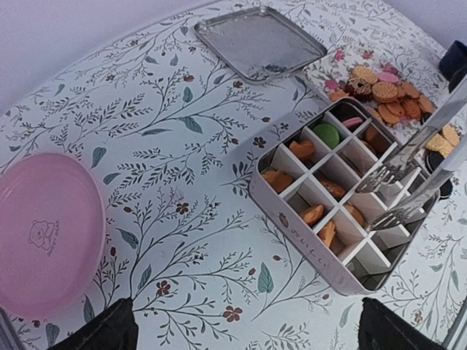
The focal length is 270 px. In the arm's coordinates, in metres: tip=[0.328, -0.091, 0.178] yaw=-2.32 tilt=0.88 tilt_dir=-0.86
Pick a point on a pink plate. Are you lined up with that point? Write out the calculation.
Pink plate: at (52, 219)
Spot straight below the gripper: (226, 303)
Offset right in the image ≈ -0.212 m
Offset up in the image ≈ 0.075 m
Image right, in the arm's axes = (cos(yaw), sin(yaw)) = (cos(-2.32), sin(-2.32)) = (-0.681, -0.732)
Image up, in the arm's axes = (-sin(yaw), cos(yaw)) = (0.732, -0.681)
Move = offset right × image right + offset up × image up = -0.212 × (-0.681, -0.732) + 0.075 × (0.732, -0.681) = (0.199, 0.104) m
Target = tip + move = (0.328, -0.091) + (0.199, 0.104) = (0.527, 0.013) m
Length of the move = √(0.199² + 0.104²) = 0.225 m
Lined up (within 0.02 m)? 0.225 ≥ 0.02, so no
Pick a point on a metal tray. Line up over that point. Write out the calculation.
Metal tray: at (260, 43)
Spot straight below the gripper: (226, 303)
Offset right in the image ≈ 0.047 m
Offset up in the image ≈ 0.407 m
Image right, in the arm's axes = (cos(yaw), sin(yaw)) = (cos(-2.32), sin(-2.32)) = (-0.681, -0.732)
Image up, in the arm's axes = (-sin(yaw), cos(yaw)) = (0.732, -0.681)
Move = offset right × image right + offset up × image up = 0.047 × (-0.681, -0.732) + 0.407 × (0.732, -0.681) = (0.266, -0.312) m
Target = tip + move = (0.328, -0.091) + (0.266, -0.312) = (0.594, -0.403) m
Length of the move = √(0.266² + (-0.312)²) = 0.410 m
Lined up before the move (within 0.02 m)? 0.410 ≥ 0.02, so no
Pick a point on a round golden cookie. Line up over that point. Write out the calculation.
Round golden cookie: at (384, 92)
Spot straight below the gripper: (226, 303)
Offset right in the image ≈ 0.249 m
Offset up in the image ≈ 0.299 m
Image right, in the arm's axes = (cos(yaw), sin(yaw)) = (cos(-2.32), sin(-2.32)) = (-0.681, -0.732)
Image up, in the arm's axes = (-sin(yaw), cos(yaw)) = (0.732, -0.681)
Move = offset right × image right + offset up × image up = 0.249 × (-0.681, -0.732) + 0.299 × (0.732, -0.681) = (0.049, -0.386) m
Target = tip + move = (0.328, -0.091) + (0.049, -0.386) = (0.377, -0.477) m
Length of the move = √(0.049² + (-0.386)²) = 0.389 m
Lined up before the move (within 0.02 m)? 0.389 ≥ 0.02, so no
